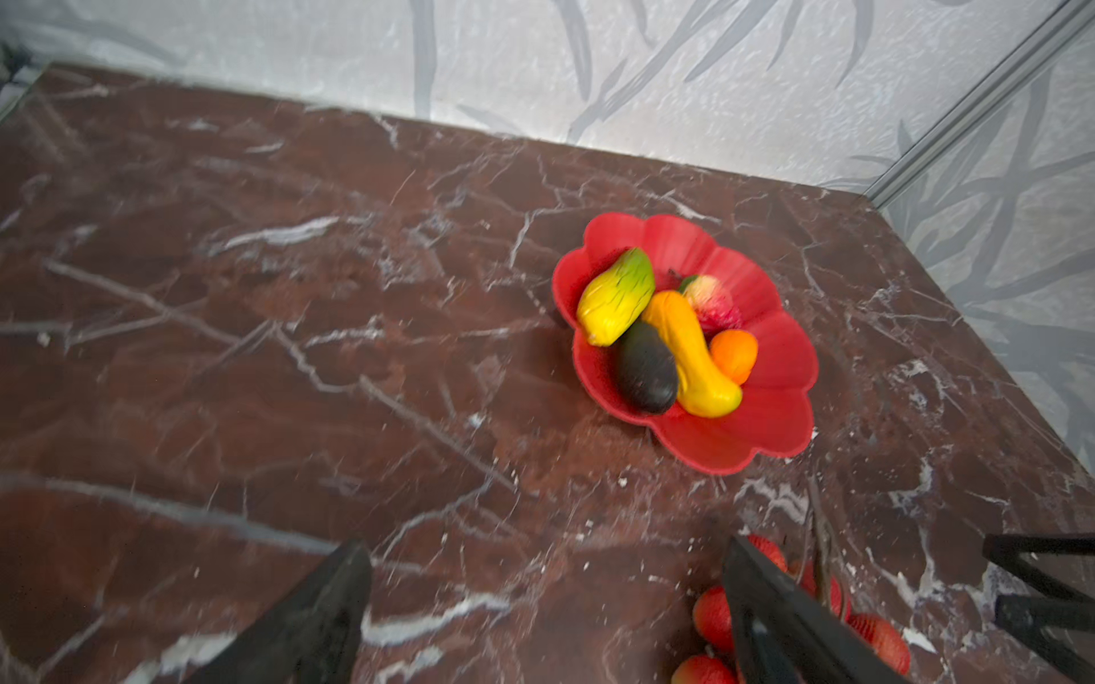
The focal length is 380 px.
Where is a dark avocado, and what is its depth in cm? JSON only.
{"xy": [644, 376], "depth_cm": 29.8}
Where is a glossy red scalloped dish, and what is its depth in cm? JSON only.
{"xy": [770, 426], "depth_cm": 32.7}
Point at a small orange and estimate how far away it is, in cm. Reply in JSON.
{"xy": [735, 343], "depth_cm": 35.1}
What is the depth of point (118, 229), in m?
0.298
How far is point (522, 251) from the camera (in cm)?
40.1
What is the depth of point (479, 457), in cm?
28.4
